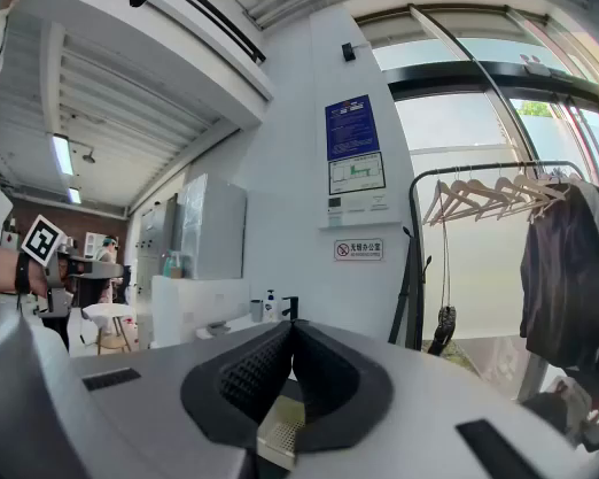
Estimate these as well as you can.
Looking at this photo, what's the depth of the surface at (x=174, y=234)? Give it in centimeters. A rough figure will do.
112
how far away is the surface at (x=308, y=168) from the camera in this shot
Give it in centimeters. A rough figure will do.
108
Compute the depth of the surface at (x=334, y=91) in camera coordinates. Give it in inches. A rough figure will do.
41
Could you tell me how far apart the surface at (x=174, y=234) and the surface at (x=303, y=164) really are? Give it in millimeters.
1070
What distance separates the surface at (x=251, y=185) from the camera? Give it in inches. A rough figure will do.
52
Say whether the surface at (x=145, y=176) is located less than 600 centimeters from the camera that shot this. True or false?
True.
